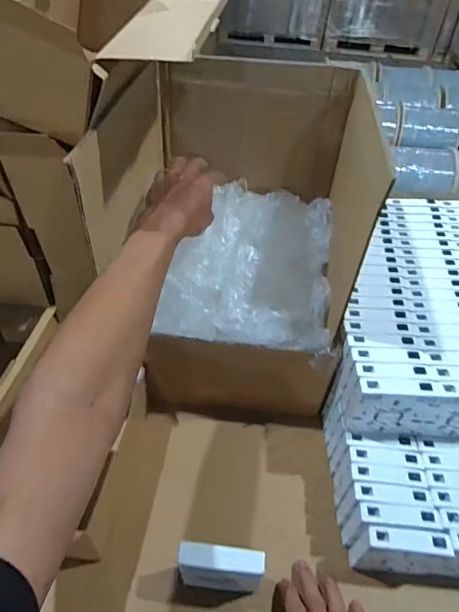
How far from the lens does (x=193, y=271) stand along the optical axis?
0.569 m

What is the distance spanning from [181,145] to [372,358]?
42.1 cm

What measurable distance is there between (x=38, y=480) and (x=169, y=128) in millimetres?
537

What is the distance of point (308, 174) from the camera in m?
0.680

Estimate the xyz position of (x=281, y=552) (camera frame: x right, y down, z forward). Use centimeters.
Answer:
(6.1, 29.0, 52.0)

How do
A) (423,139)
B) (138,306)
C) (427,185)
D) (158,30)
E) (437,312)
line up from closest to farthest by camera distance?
(138,306) < (158,30) < (437,312) < (427,185) < (423,139)

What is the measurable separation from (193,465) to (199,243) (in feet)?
0.966

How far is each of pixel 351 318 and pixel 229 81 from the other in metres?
0.370

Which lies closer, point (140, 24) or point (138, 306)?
point (138, 306)

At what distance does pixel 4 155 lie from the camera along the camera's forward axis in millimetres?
465

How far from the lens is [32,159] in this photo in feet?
1.572

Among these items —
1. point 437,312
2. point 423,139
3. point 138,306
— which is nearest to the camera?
point 138,306

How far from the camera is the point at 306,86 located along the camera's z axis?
0.612m

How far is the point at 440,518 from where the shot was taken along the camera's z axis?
18.68 inches

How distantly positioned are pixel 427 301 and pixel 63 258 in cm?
48.1

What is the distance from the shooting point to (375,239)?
2.161 feet

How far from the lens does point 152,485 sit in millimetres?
565

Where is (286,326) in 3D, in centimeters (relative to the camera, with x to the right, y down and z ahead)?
(7.2, 2.6, 56.5)

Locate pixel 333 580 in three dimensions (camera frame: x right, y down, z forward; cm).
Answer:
(11.6, 30.7, 49.3)

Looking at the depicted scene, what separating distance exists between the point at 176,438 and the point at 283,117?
0.483 metres

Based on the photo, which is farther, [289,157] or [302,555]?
[289,157]

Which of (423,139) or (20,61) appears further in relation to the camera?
(423,139)

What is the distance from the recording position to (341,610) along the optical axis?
46.0cm
